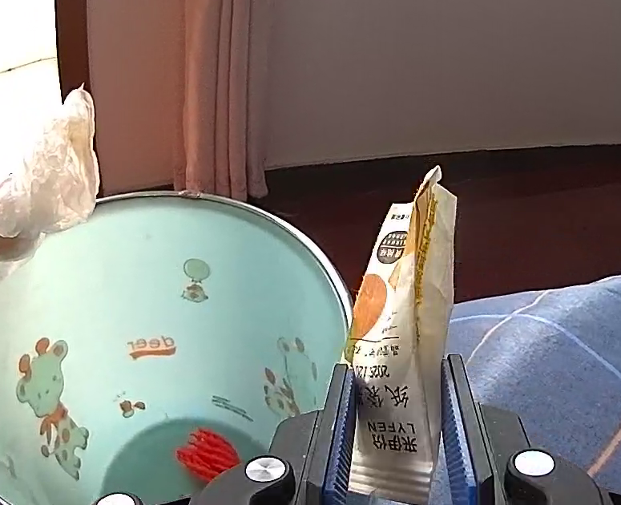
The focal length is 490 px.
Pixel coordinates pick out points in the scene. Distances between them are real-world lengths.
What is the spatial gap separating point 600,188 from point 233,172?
1411 millimetres

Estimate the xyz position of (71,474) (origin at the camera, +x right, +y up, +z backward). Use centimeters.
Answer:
(-18.0, -15.8, -30.5)

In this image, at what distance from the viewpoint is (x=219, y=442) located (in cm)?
37.6

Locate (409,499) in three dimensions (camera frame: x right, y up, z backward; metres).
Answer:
(0.022, -0.061, -0.110)

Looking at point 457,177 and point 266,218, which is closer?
point 266,218

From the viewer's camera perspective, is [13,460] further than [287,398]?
No

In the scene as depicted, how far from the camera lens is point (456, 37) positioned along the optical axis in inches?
47.39

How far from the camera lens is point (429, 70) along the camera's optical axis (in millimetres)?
1248

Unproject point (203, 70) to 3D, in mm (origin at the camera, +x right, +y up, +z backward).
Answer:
(-217, 352, -908)

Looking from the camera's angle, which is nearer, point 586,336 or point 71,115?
point 71,115

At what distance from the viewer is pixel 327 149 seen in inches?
51.27

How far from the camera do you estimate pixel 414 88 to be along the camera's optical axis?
4.166 feet

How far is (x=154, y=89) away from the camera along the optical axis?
994mm

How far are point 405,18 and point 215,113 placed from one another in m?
0.54

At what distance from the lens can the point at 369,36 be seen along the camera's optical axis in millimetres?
1123

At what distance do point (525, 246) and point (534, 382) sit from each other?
4.079 feet

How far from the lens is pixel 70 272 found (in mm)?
295

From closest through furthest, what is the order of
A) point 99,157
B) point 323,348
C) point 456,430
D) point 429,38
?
point 456,430
point 323,348
point 99,157
point 429,38

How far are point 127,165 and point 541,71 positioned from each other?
4.099 feet

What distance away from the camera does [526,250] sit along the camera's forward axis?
1314 mm

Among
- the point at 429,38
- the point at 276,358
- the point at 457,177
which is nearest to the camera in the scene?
the point at 276,358

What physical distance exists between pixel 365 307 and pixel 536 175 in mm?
1758

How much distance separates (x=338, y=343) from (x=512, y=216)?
4.431 feet
